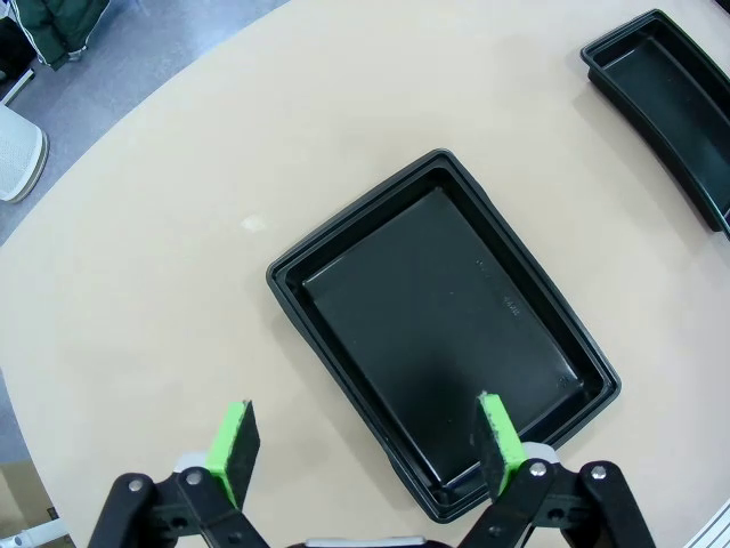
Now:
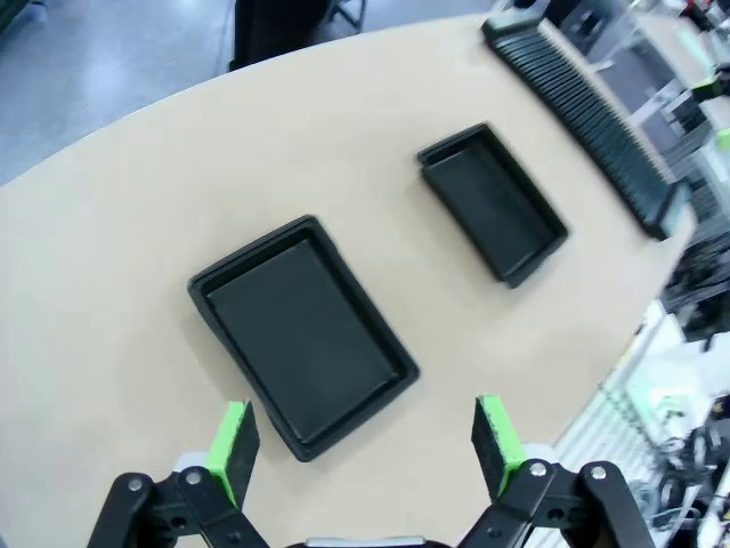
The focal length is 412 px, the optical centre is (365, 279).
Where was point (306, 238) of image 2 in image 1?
[439, 184]
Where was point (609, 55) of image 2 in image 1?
out of view
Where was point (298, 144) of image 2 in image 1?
[410, 57]
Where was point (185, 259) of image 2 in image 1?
[269, 235]
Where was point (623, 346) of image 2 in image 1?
out of view
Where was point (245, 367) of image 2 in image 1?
[354, 389]
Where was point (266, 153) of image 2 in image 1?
[368, 75]
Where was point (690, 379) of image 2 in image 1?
out of view
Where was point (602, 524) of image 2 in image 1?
on the gripper
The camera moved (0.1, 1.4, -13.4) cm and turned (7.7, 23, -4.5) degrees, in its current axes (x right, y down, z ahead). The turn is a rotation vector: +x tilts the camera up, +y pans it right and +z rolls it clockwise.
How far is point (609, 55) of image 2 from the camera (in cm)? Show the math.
Same point in image 1: out of view, so can't triangulate
Estimated depth ≈ 235.8 cm
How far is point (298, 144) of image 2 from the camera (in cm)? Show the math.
Same point in image 1: (410, 57)
Lens distortion: too large to triangulate
Estimated depth ≈ 44.6 cm
